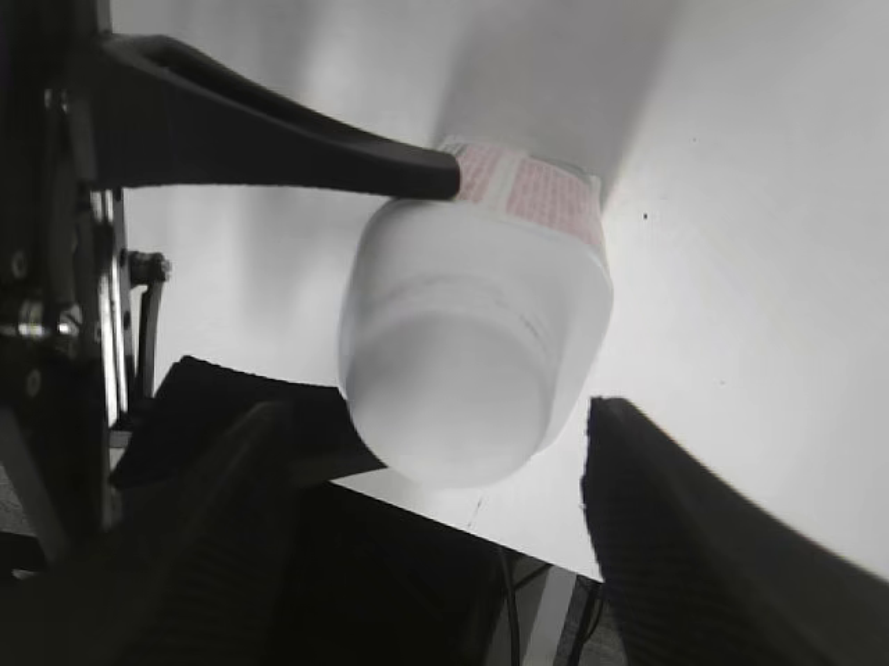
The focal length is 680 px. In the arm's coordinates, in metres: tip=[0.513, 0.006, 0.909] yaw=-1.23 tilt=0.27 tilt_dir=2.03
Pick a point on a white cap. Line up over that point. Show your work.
White cap: at (449, 394)
Spot straight below the gripper: (445, 438)
Error right in the image ≈ 0.000 m
Error up in the image ≈ 0.009 m
Image right, in the arm's axes = (cos(yaw), sin(yaw)) = (cos(-1.23), sin(-1.23)) = (0.334, -0.942)
Image up, in the arm's axes = (-sin(yaw), cos(yaw)) = (0.942, 0.334)
Move = error right × image right + error up × image up = 0.000 × (0.334, -0.942) + 0.009 × (0.942, 0.334) = (0.008, 0.003) m
Target = tip + move = (0.513, 0.006) + (0.008, 0.003) = (0.521, 0.009) m
Length of the move = √(0.008² + 0.003²) = 0.009 m
Lined up before the move (within 0.02 m)? 0.009 < 0.02, so yes
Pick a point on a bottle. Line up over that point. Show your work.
Bottle: at (477, 305)
Spot straight below the gripper: (445, 438)
Error right in the image ≈ 0.003 m
Error up in the image ≈ 0.022 m
Image right, in the arm's axes = (cos(yaw), sin(yaw)) = (cos(-1.23), sin(-1.23)) = (0.334, -0.942)
Image up, in the arm's axes = (-sin(yaw), cos(yaw)) = (0.942, 0.334)
Move = error right × image right + error up × image up = 0.003 × (0.334, -0.942) + 0.022 × (0.942, 0.334) = (0.022, 0.005) m
Target = tip + move = (0.513, 0.006) + (0.022, 0.005) = (0.535, 0.011) m
Length of the move = √(0.022² + 0.005²) = 0.023 m
Lined up before the move (within 0.02 m)? 0.023 ≥ 0.02, so no
